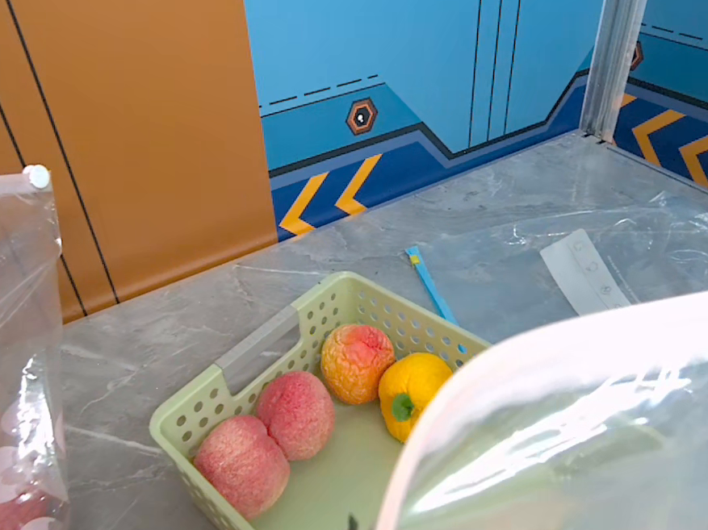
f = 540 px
is a 2.6 cm opening between the fingers too small for the peach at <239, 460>? Answer in JSON.
Answer: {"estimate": true}
What is the camera-frame offset (left/right, up/down, forward/back) of the peach at <239, 460> relative to the green tray at <336, 487>? [centimeters] Positive means left and down and forward. Answer in JSON.
Answer: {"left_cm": 6.4, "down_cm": -3.5, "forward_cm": -4.3}
